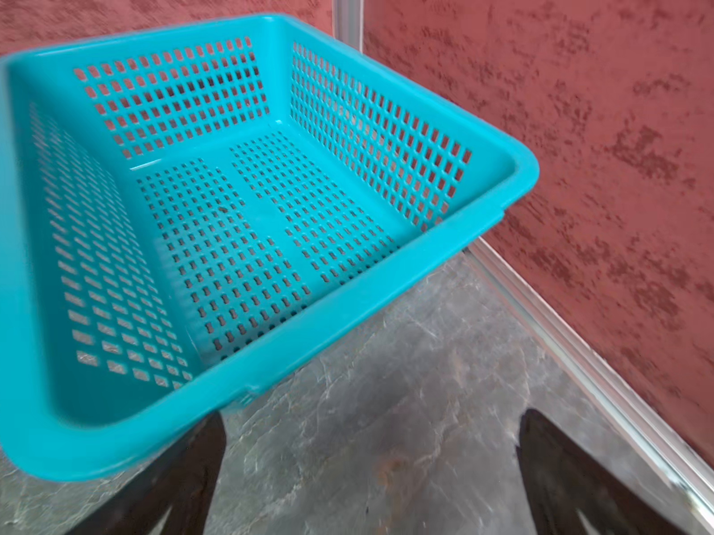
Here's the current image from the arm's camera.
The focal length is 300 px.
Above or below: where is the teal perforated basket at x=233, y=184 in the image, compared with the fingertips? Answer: above
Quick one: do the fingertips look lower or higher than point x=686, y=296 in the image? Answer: lower
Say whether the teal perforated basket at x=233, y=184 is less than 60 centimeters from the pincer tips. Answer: yes
